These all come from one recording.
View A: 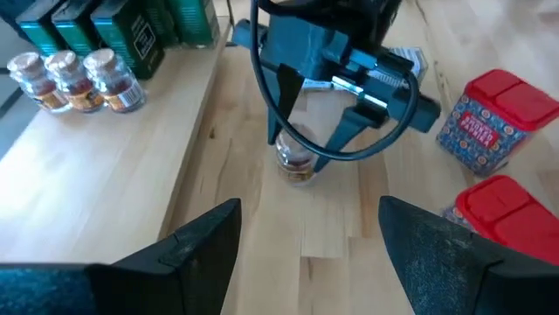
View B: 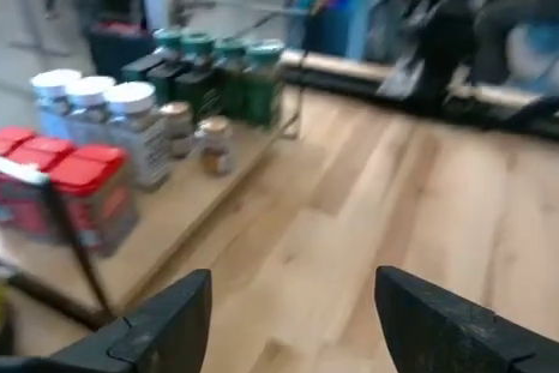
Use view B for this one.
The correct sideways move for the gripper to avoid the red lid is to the right.
